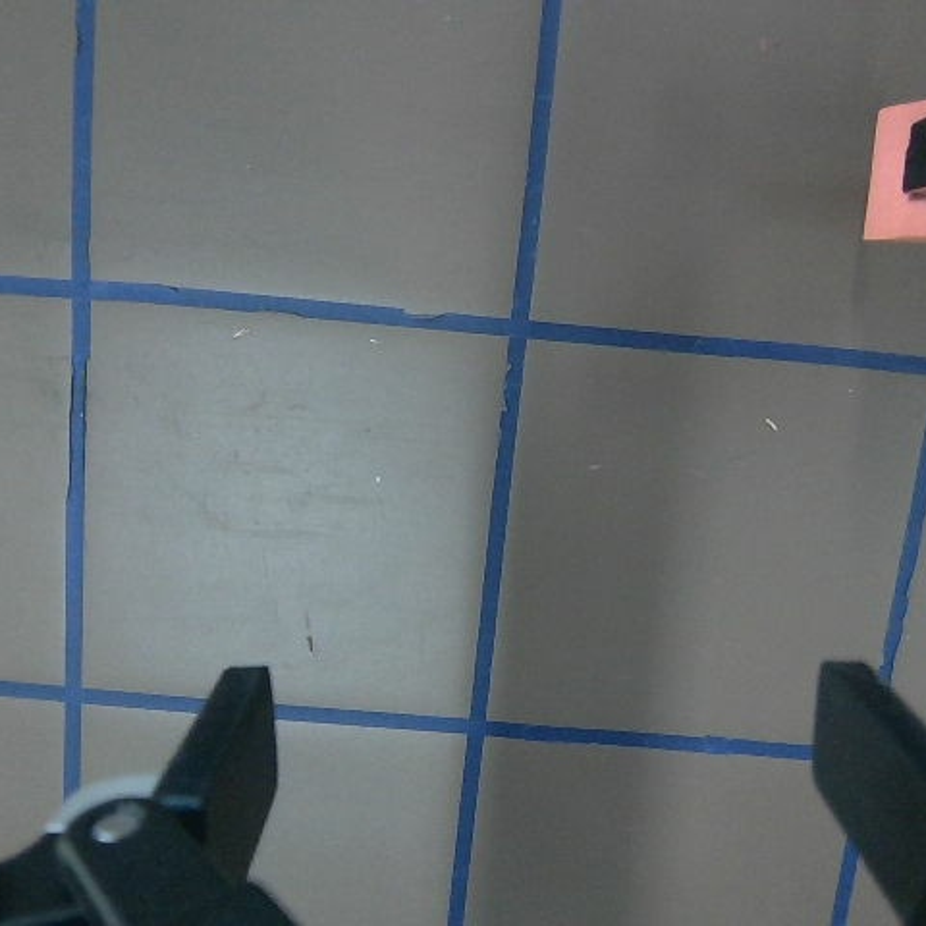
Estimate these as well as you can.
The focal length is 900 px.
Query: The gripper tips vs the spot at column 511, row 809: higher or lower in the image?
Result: In the image, the gripper tips appear higher than the spot at column 511, row 809.
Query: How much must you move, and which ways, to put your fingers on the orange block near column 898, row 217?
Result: I'd say 18.0 centimetres right, 9.6 centimetres up and 29.6 centimetres forward.
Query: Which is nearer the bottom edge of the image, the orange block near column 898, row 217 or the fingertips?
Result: The fingertips are nearer the bottom of the image than the orange block near column 898, row 217.
